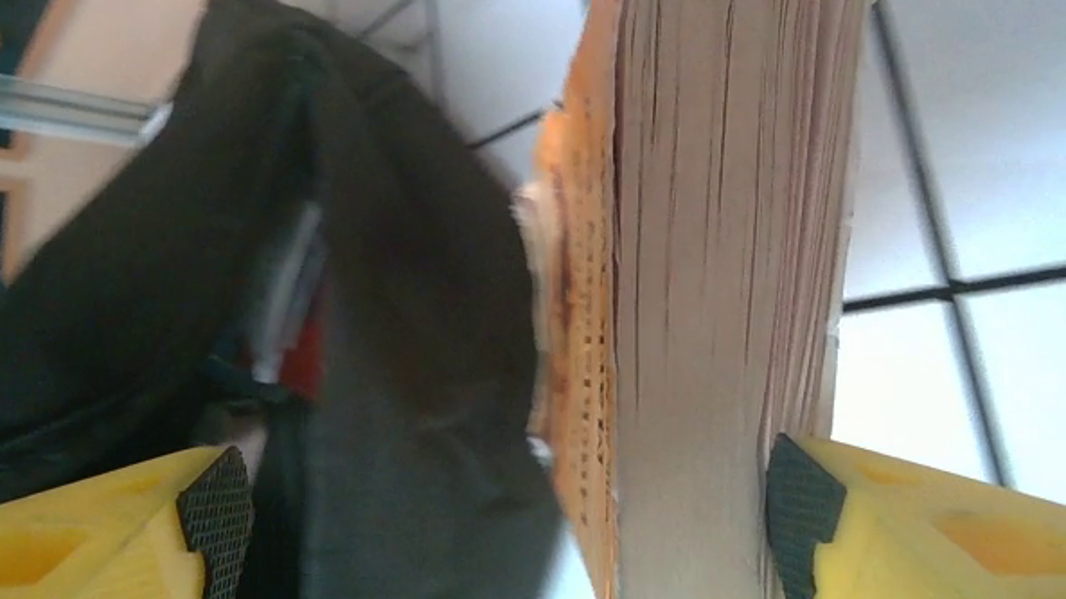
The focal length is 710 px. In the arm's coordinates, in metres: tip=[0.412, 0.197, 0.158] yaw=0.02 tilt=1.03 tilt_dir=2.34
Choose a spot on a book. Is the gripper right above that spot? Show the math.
Book: at (680, 213)
Where the gripper would land: (604, 468)
Error right in the image ~ 0.022 m
Error up in the image ~ 0.035 m
Image right, in the arm's axes = (cos(yaw), sin(yaw)) = (cos(0.02), sin(0.02)) = (1.000, 0.020)
Image up, in the arm's axes = (-sin(yaw), cos(yaw)) = (-0.020, 1.000)
Move = error right * image right + error up * image up = 0.022 * (1.000, 0.020) + 0.035 * (-0.020, 1.000) = (0.021, 0.035) m
Target = tip + move = (0.412, 0.197) + (0.021, 0.035) = (0.433, 0.232) m
Length of the move = sqrt(0.021**2 + 0.035**2) = 0.041 m
Lined up (within 0.02 m)? 0.041 >= 0.02, so no
